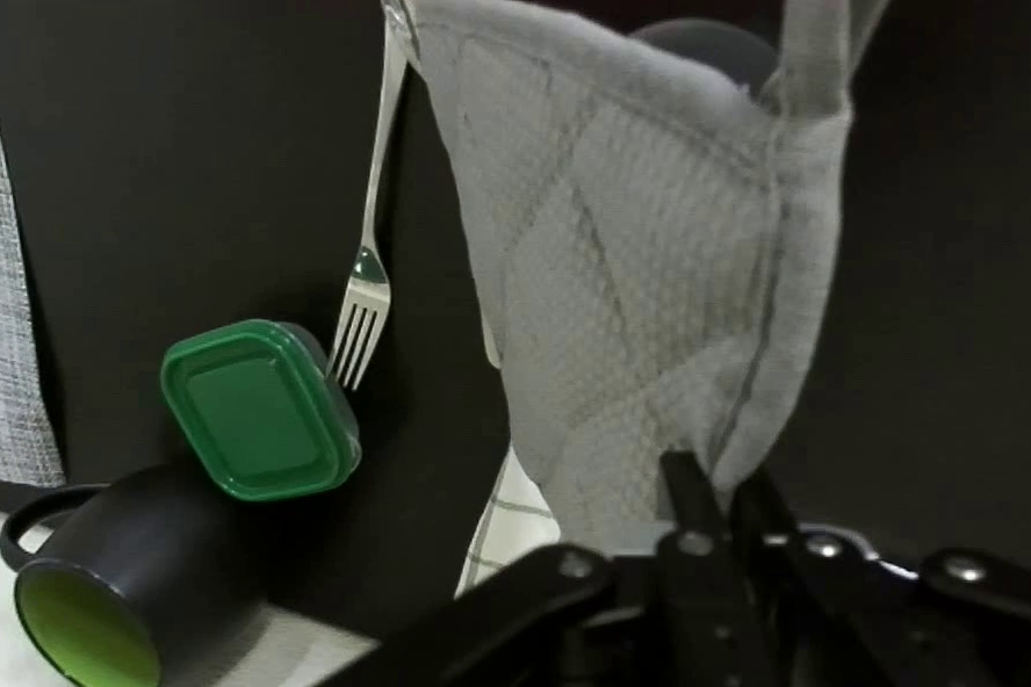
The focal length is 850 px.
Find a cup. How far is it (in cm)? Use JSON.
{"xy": [142, 578], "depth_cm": 39.8}
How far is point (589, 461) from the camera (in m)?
0.20
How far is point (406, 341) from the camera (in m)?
0.41
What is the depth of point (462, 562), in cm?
46.0
